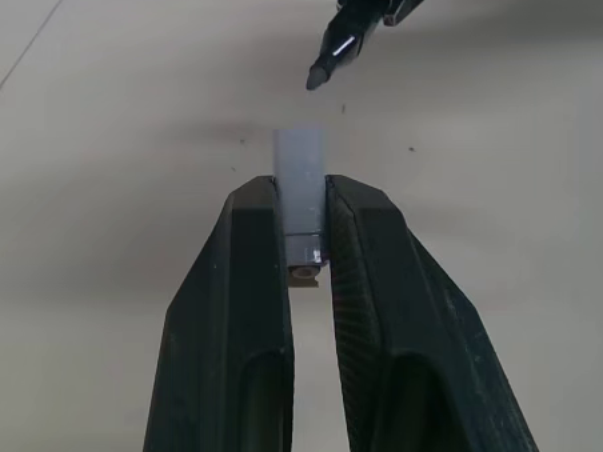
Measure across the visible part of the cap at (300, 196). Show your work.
Real span: about 2.5 cm
Endpoints: (297, 128), (304, 265)
Apparent span = sqrt((304 - 297)^2 + (265 - 128)^2) = 137 px
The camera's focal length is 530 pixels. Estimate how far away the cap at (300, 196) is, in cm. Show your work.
Distance = focal length * real span / apparent span = 530 * 2.5 / 137 = 9.7 cm
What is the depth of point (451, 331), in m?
0.06
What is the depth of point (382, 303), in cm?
6.4
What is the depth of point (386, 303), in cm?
6.4
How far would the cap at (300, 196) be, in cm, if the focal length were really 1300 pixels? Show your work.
Distance = focal length * real span / apparent span = 1300 * 2.5 / 137 = 23.7 cm
